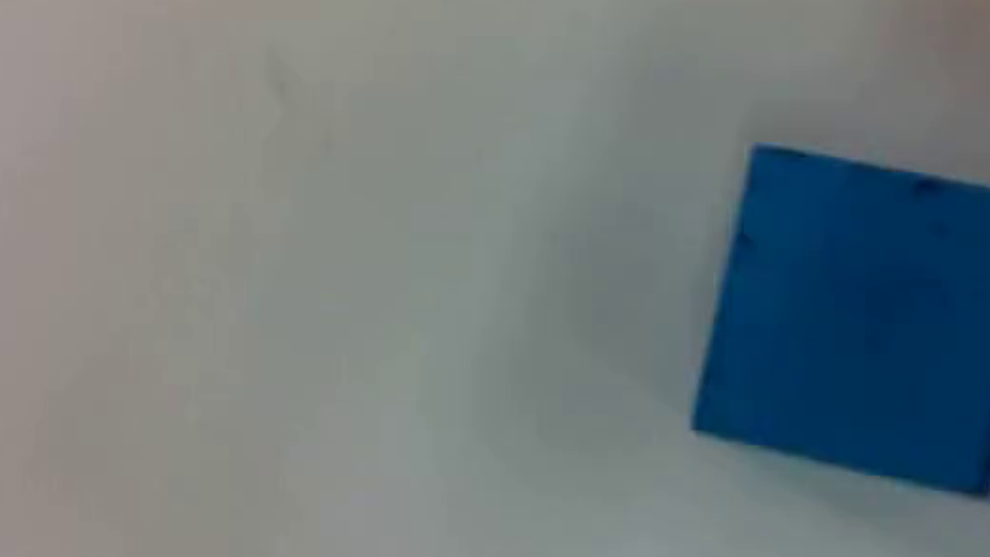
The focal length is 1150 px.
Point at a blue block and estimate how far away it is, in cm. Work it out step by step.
Location: (881, 288)
Edge pixels: (842, 464), (906, 174)
Apparent size = sqrt((906 - 842)**2 + (464 - 174)**2) = 297 px
True size ~ 4.8 cm
Distance = focal length * true size / apparent size = 1150 * 4.8 / 297 = 18.6 cm
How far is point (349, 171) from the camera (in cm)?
24.9
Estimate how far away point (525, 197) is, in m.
0.244
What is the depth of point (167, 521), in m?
0.247
